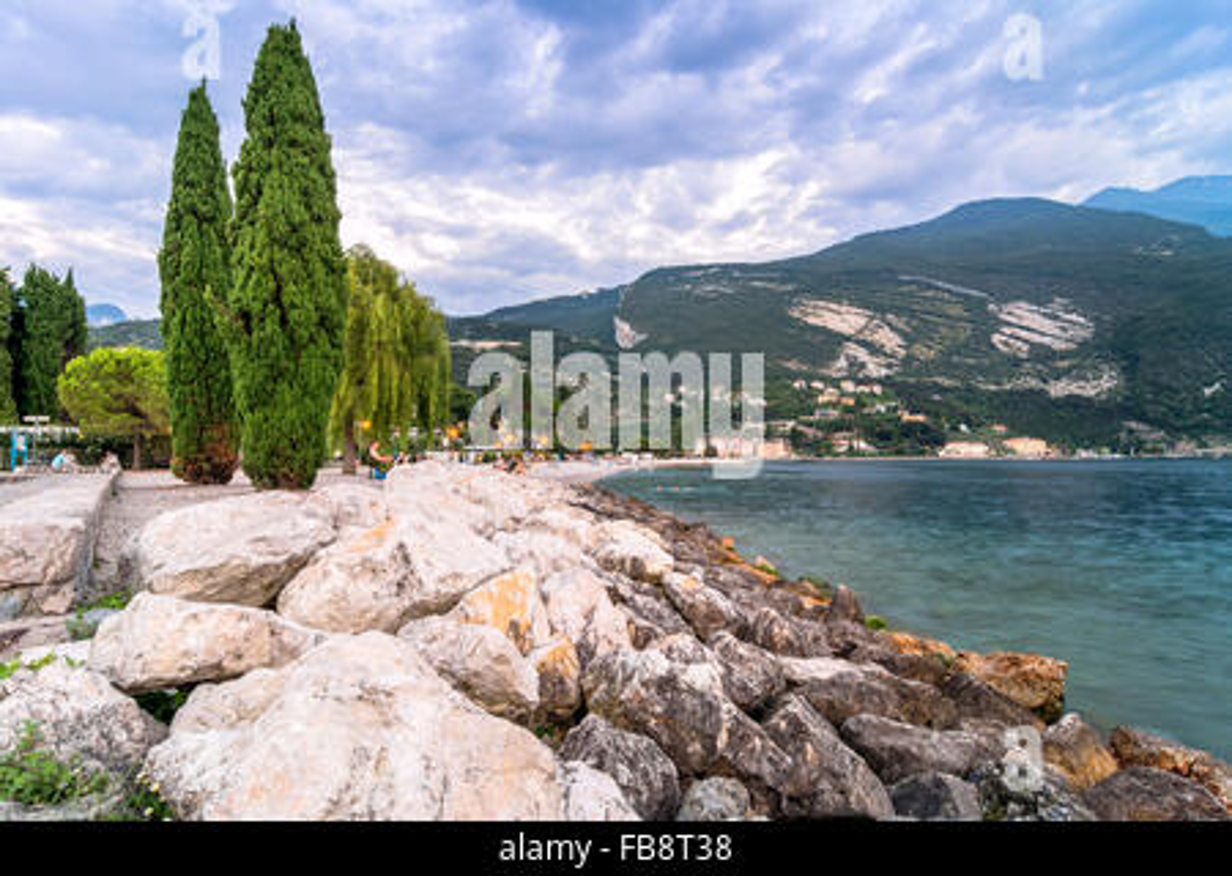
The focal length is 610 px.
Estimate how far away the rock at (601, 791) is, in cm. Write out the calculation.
Endpoints: (564, 816), (640, 816)
Actual size ≈ 36.8 cm
Size in the image = 640 − 564 = 76 px
Distance from the camera = focal length × actual size ÷ size in the image = 610 × 36.8 ÷ 76 = 295.4 cm
